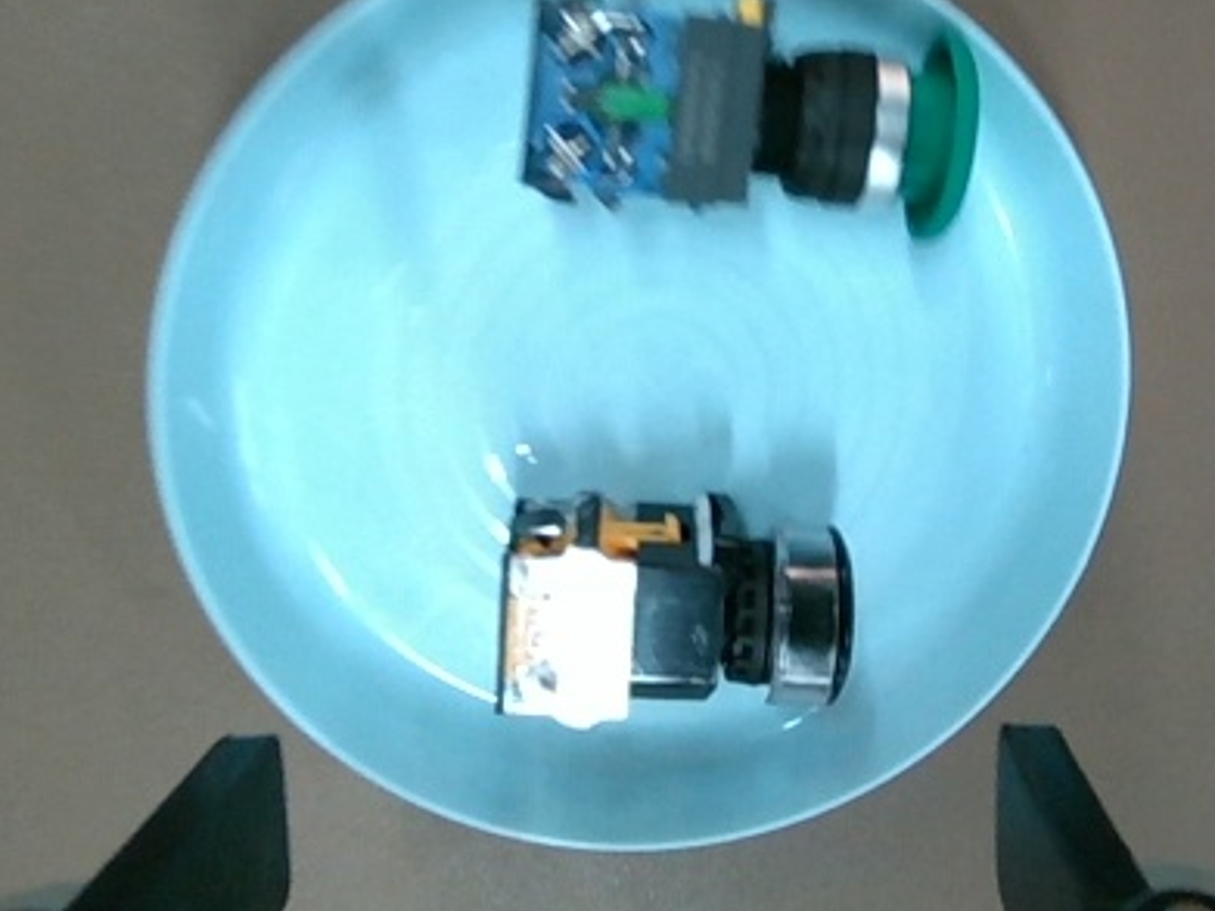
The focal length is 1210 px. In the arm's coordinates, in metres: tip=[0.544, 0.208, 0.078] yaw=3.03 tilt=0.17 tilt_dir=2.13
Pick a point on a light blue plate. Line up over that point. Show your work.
Light blue plate: pixel (399, 346)
Where the gripper would land: (632, 552)
Error right in the image: about -0.044 m
Error up in the image: about 0.036 m
Image right, in the arm's axes = (cos(yaw), sin(yaw)) = (cos(3.03), sin(3.03)) = (-0.994, 0.111)
Image up, in the arm's axes = (-sin(yaw), cos(yaw)) = (-0.111, -0.994)
Move = error right * image right + error up * image up = -0.044 * (-0.994, 0.111) + 0.036 * (-0.111, -0.994) = (0.040, -0.041) m
Goal = tip + move = (0.544, 0.208) + (0.040, -0.041) = (0.584, 0.167) m
Distance to move = sqrt(0.040^2 + (-0.041)^2) = 0.057 m
Lined up before the move (within 0.02 m)? 0.057 >= 0.02, so no
